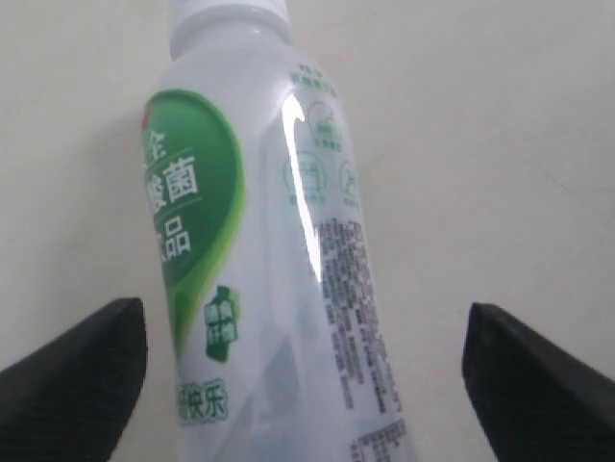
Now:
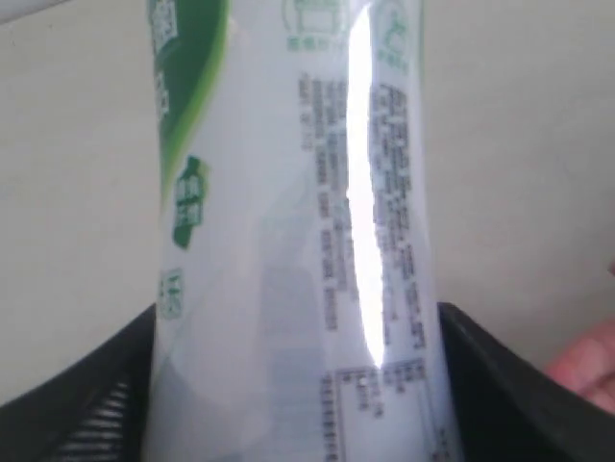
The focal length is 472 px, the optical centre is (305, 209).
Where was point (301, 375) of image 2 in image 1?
moved
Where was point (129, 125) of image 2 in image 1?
out of view
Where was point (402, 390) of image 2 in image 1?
moved
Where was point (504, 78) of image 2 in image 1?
[415, 70]
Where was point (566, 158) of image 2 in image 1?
[571, 172]
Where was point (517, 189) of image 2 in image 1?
[510, 254]
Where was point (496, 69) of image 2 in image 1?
[398, 60]
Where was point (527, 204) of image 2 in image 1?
[538, 277]
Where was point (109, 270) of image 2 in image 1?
out of view
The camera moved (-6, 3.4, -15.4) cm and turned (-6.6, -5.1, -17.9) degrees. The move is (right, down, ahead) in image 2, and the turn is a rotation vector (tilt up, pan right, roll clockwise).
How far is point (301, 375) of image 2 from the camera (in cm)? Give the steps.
Match in image 1: it moved, so can't triangulate
Depth by eye ≈ 7.0 cm
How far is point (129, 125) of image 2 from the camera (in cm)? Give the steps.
Match in image 1: out of view, so can't triangulate
Depth by eye ≈ 34.6 cm
